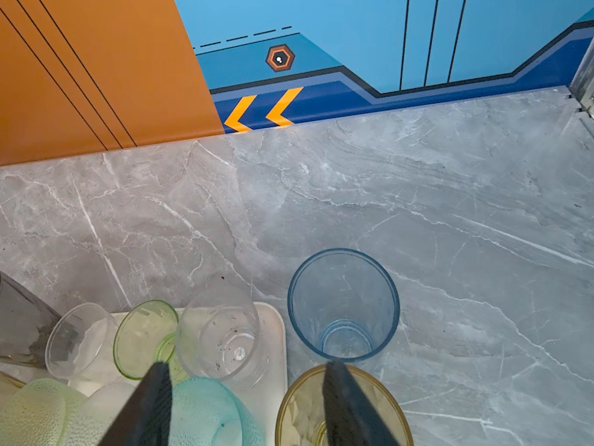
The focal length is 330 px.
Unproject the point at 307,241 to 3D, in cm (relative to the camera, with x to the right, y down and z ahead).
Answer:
(1.0, 2.1, 46.3)

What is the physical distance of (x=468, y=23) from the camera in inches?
19.16

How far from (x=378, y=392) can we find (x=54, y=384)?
29.2 cm

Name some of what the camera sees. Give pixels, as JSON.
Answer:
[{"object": "yellow glass", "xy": [297, 425]}]

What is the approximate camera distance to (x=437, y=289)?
0.409 metres

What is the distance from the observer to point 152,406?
0.077 m

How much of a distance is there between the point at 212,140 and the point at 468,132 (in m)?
0.420

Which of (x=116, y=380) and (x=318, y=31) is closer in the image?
(x=116, y=380)

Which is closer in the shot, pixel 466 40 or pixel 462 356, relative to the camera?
pixel 462 356

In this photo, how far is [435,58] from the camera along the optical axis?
0.527 meters

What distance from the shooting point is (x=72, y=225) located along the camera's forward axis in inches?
21.23

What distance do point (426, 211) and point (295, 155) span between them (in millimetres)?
212

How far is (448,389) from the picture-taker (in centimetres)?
35.9

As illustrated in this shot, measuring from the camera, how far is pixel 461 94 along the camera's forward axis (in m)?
0.574

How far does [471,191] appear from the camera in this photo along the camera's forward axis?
1.538 ft

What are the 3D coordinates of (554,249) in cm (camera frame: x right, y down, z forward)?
(28.0, 2.4, 41.6)

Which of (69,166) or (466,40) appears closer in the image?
(466,40)

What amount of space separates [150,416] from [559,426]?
0.384 meters
